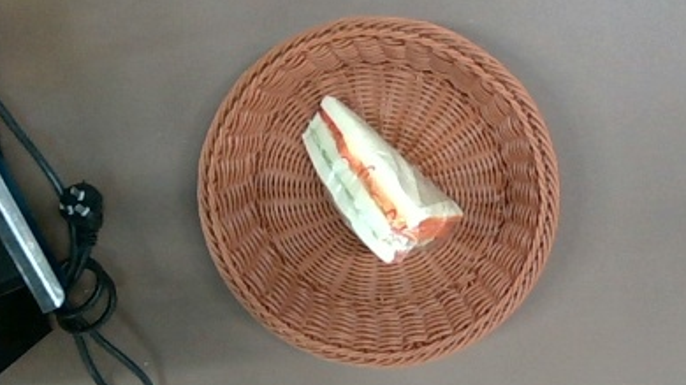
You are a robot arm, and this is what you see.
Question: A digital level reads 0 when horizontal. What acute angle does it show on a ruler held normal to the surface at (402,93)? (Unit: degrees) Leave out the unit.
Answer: 88

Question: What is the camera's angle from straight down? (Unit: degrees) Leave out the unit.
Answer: 16

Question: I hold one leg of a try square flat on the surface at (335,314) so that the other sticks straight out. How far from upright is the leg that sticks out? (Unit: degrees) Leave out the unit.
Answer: 46

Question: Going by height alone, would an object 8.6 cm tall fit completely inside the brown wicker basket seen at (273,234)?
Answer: nope

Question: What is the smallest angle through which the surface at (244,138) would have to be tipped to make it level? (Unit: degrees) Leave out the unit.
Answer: 54

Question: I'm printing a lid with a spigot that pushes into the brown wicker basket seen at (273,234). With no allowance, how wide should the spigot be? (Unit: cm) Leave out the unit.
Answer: 27.3

